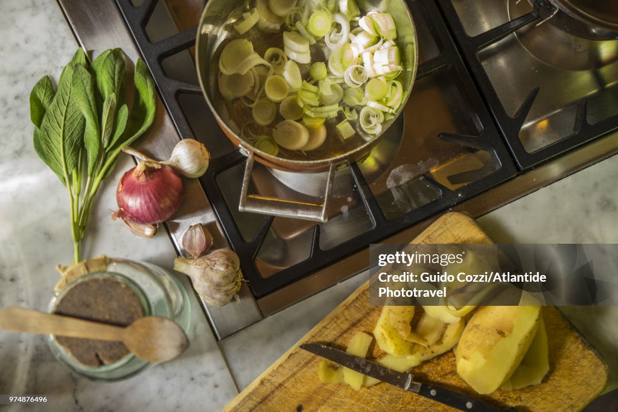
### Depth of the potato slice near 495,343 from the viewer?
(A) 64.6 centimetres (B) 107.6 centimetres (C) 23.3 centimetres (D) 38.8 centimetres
A

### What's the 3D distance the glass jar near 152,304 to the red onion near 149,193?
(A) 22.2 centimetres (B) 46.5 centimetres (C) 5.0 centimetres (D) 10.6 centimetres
D

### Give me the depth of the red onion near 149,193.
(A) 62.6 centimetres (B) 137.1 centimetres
A

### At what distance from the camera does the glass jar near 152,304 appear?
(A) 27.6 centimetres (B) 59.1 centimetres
B

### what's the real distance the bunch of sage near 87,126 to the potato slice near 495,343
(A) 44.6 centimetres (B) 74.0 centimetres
A

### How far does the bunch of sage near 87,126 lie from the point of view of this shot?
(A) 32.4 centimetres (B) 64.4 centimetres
B

